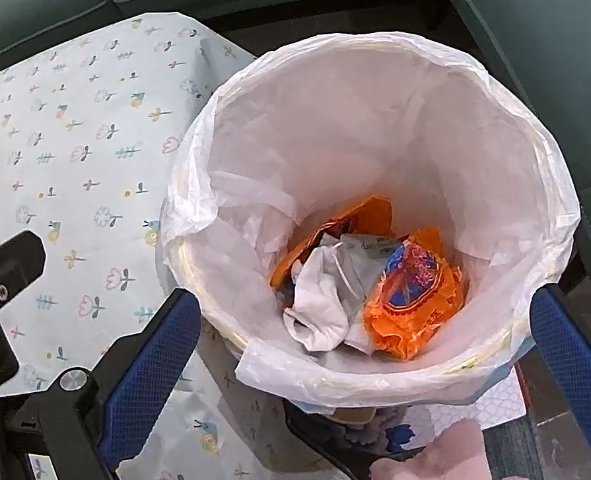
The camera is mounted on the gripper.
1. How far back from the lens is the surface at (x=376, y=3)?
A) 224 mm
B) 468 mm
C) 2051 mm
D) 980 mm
D) 980 mm
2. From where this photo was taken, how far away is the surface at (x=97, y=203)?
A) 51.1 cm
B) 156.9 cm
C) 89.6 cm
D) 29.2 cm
D) 29.2 cm
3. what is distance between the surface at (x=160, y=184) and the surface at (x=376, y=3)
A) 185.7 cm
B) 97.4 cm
B) 97.4 cm
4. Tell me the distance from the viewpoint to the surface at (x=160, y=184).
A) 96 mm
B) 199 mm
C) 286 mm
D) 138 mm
C) 286 mm
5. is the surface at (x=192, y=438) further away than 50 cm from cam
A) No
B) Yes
A) No
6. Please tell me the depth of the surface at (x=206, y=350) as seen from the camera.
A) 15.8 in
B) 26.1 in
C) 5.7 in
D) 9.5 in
D) 9.5 in
